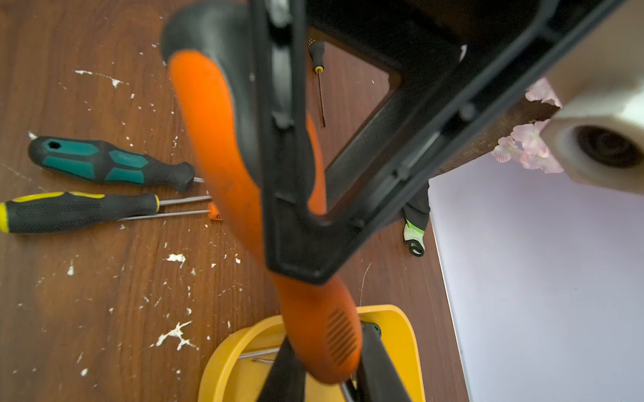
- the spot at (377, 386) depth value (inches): 2.6
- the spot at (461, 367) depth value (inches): 20.1
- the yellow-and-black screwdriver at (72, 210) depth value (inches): 7.3
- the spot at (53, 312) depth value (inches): 7.1
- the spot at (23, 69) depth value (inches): 8.3
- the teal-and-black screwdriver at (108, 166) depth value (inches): 8.2
